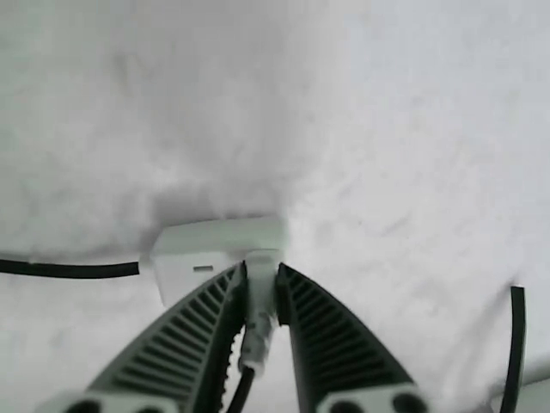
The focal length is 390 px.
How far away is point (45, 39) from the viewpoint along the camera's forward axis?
0.400 ft

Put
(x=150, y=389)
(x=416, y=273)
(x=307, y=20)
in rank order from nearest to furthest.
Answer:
(x=150, y=389), (x=307, y=20), (x=416, y=273)

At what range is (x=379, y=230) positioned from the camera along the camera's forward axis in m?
0.153

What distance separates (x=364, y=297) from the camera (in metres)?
0.169

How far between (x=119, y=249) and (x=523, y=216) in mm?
160

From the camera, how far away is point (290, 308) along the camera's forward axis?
10.9 cm

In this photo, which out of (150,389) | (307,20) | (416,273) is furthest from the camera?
(416,273)

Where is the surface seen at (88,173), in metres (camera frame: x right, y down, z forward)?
(-0.065, -0.011, 0.143)

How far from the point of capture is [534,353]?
18.4 centimetres

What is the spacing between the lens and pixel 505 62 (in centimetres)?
12.8

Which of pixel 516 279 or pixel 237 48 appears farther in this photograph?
pixel 516 279

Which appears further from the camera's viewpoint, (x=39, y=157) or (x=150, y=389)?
(x=39, y=157)

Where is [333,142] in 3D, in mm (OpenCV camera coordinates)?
(23, -21, 136)

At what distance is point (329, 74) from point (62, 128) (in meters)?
0.092

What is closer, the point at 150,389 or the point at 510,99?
the point at 150,389

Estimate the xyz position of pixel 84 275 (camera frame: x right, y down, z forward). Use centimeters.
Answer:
(-7.1, 2.9, 15.3)

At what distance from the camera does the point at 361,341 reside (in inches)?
3.62

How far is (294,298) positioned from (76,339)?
11.5cm

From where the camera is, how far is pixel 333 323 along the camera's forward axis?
0.099m

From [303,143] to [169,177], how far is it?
0.050 m

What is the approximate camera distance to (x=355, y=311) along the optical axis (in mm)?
173

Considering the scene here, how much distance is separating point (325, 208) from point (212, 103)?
56 mm

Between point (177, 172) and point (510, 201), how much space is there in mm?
127
